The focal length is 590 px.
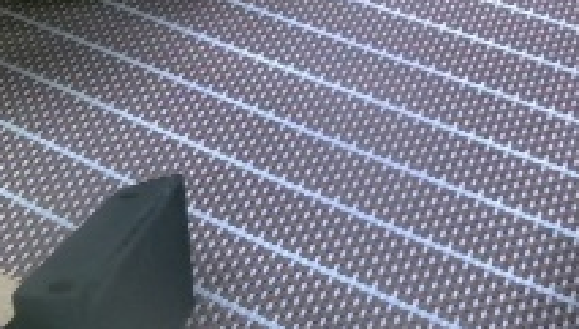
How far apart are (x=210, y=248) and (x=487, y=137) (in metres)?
0.06

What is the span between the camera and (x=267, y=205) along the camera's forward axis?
0.12m

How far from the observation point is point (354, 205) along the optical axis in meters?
0.11

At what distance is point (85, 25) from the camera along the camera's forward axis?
0.471ft

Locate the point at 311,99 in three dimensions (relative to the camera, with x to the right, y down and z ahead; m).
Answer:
(0.005, -0.014, 0.127)

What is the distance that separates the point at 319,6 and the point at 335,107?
0.03 meters

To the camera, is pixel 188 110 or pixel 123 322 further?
pixel 188 110

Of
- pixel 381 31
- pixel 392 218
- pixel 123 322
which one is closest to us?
pixel 123 322

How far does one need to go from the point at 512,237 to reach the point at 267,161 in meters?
0.05

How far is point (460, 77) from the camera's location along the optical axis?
0.13m

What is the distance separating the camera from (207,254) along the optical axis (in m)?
0.11

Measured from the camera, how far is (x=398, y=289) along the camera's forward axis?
0.341 feet

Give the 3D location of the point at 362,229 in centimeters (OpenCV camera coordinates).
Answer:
(1.4, 1.2, 11.0)

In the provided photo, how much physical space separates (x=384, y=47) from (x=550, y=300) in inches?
2.55

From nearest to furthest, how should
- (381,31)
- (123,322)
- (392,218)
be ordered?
(123,322), (392,218), (381,31)

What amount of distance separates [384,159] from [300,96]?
2.4 cm

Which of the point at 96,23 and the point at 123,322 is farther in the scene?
the point at 96,23

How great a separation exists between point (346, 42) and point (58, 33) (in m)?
0.07

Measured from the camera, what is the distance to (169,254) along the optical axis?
3.16 inches

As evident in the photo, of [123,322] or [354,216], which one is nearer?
[123,322]

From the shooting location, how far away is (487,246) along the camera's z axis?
0.349 feet

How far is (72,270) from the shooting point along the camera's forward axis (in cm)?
6.2

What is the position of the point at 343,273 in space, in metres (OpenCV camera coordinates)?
(0.010, 0.020, 0.106)
